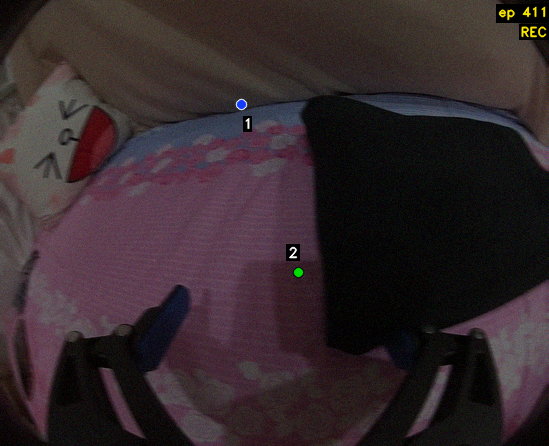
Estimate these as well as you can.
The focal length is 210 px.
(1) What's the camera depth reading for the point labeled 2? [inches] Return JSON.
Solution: {"value_in": 5.7}
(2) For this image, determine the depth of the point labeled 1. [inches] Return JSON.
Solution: {"value_in": 14.2}
